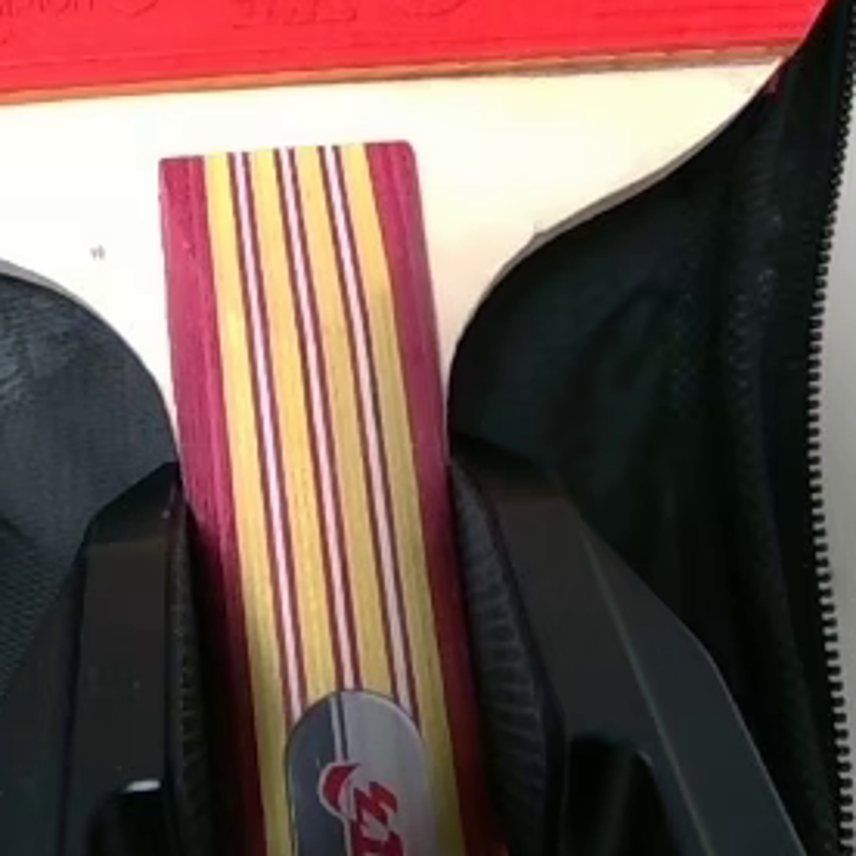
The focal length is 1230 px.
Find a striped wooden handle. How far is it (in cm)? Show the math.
Pixel: (321, 451)
Endpoints: (206, 551), (447, 527)
Size in pixels = sqrt((447 - 206)^2 + (551 - 527)^2) = 242 px
Actual size: about 2.1 cm
Depth = focal length * actual size / size in pixels = 1230 * 2.1 / 242 = 10.7 cm
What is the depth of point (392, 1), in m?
0.114
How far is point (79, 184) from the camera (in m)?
0.111
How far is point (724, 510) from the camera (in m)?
0.133
